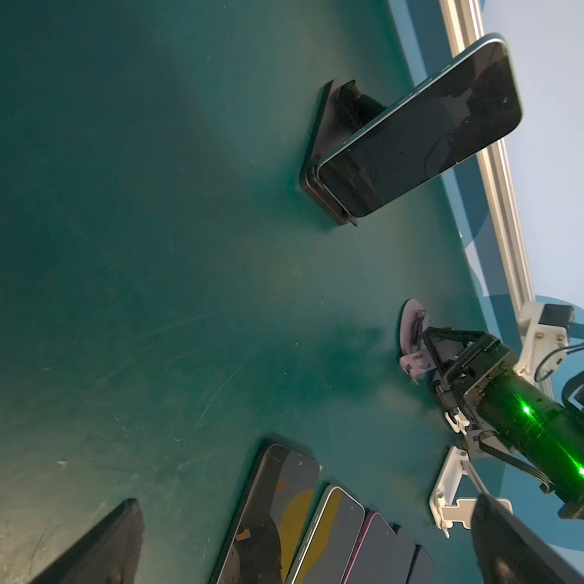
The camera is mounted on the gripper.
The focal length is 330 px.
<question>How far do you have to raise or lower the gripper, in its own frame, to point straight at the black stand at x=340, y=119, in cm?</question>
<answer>Up: 10.9 cm.</answer>
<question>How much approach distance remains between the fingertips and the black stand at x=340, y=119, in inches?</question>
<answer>12.0 in.</answer>
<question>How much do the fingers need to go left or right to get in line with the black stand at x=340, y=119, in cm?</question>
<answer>Right: 3.7 cm.</answer>
